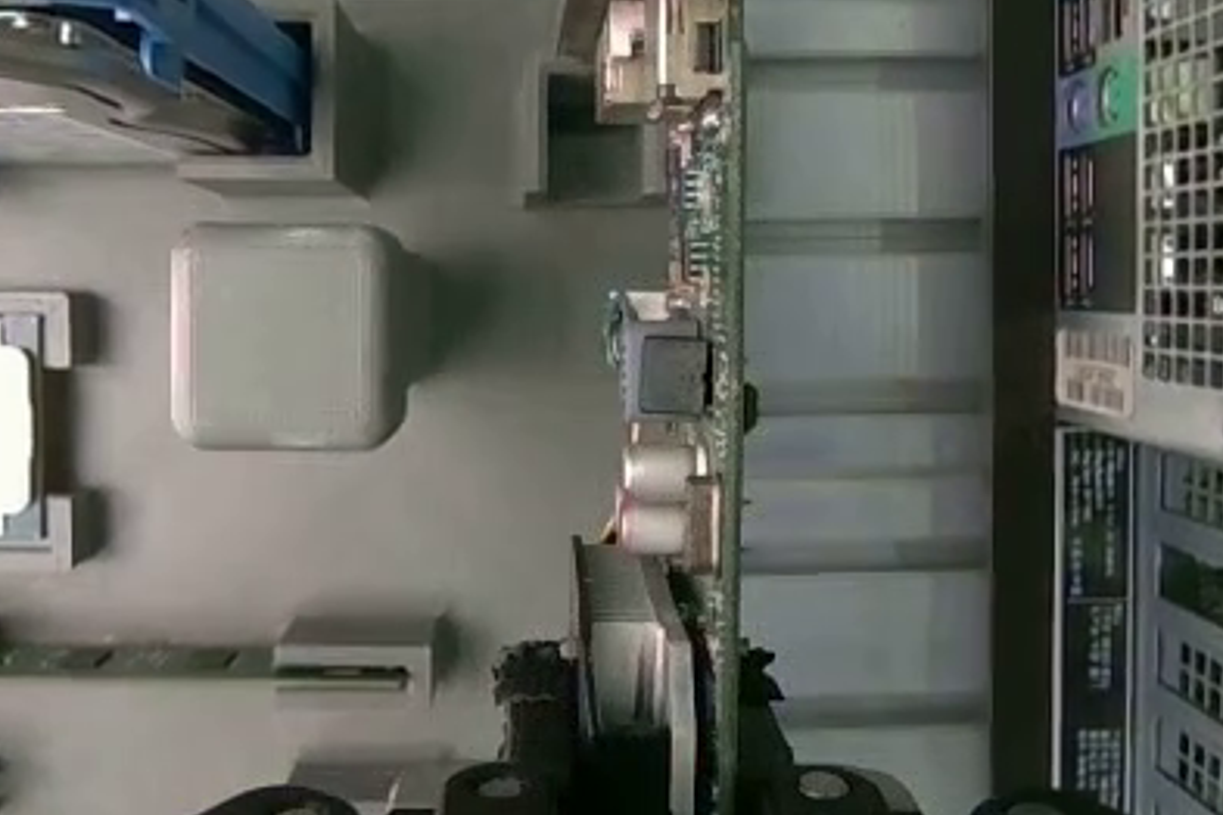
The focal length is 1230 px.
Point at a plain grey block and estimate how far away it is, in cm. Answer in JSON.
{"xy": [290, 309], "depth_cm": 15.4}
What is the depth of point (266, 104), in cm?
23.3
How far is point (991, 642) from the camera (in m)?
0.291
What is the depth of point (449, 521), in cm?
29.9
